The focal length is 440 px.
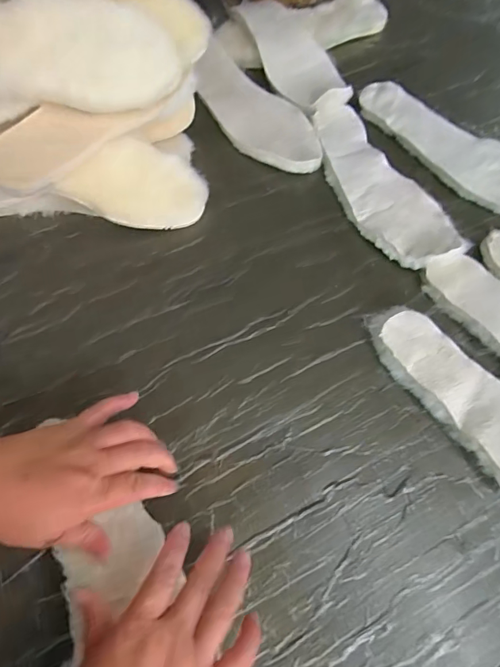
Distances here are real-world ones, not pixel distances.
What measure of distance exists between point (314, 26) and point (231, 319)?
459mm

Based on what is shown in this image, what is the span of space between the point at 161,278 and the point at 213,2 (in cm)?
53.3

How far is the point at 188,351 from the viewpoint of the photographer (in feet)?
1.49

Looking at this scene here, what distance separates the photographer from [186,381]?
439 mm

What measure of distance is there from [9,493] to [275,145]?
47.3 cm

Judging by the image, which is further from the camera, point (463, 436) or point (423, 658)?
point (463, 436)

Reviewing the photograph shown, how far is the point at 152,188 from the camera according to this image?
0.47 metres

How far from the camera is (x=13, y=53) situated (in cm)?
40.5

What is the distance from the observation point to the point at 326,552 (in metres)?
0.38

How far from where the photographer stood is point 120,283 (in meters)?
0.48

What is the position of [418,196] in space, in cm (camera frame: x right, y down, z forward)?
(20.2, -16.5, 52.7)

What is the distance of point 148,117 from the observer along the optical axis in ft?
1.58

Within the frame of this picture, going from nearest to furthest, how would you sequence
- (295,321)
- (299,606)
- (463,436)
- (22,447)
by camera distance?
(22,447), (299,606), (463,436), (295,321)

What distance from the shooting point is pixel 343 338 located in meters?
0.47

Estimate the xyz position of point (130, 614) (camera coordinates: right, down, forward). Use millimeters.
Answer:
(-77, 181, 282)

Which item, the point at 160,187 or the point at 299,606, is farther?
the point at 160,187

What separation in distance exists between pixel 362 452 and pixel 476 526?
0.12 meters

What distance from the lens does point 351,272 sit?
1.656 feet

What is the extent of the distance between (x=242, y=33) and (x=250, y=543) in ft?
2.09

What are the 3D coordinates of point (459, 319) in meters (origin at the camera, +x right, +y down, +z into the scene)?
(0.227, -0.015, 0.474)

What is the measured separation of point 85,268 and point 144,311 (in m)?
0.09

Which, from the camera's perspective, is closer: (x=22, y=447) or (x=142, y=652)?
(x=142, y=652)

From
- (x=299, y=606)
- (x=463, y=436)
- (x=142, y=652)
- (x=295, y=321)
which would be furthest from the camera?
(x=295, y=321)
